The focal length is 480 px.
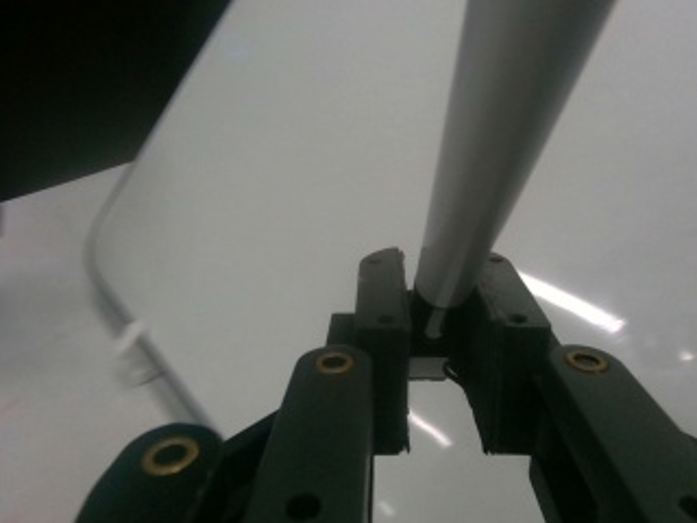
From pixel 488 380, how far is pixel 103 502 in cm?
5.6

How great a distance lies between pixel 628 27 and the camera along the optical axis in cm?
16.6

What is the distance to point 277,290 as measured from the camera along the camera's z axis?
22.3 centimetres

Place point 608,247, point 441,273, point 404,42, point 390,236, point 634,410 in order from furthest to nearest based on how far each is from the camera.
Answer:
point 404,42, point 390,236, point 608,247, point 441,273, point 634,410

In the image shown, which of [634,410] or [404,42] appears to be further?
[404,42]

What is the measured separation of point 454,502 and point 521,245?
3.44 inches

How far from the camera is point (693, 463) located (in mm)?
48

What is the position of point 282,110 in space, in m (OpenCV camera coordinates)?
(-0.037, -0.085, 0.271)

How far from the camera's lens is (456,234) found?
0.068m

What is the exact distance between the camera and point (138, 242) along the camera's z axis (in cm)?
30.7

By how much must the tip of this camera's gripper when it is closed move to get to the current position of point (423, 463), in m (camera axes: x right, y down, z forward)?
(0.007, 0.060, 0.044)

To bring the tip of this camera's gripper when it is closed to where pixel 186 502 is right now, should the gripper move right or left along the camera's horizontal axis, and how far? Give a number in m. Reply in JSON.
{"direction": "left", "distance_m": 0.036}

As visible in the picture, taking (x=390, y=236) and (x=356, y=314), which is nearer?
(x=356, y=314)

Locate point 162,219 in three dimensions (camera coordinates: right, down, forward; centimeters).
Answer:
(-11.4, -2.6, 30.2)

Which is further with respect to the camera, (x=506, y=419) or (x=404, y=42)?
(x=404, y=42)

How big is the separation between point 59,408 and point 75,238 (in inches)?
7.53

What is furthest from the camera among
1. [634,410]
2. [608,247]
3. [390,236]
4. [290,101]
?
[290,101]

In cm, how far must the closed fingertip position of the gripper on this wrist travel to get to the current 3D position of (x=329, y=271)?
10.0

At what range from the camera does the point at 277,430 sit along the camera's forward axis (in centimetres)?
5.8

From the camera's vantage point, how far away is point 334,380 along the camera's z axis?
0.068m

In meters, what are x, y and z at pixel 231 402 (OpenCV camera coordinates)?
(-0.051, 0.062, 0.215)

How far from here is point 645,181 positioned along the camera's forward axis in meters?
0.144

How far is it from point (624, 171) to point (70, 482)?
0.916 feet

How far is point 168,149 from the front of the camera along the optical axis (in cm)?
32.7

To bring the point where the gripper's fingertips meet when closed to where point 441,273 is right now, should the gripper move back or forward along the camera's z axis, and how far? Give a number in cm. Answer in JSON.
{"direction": "back", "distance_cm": 3.2}

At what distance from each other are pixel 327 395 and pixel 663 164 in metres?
0.139

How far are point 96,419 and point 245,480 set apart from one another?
9.62 inches
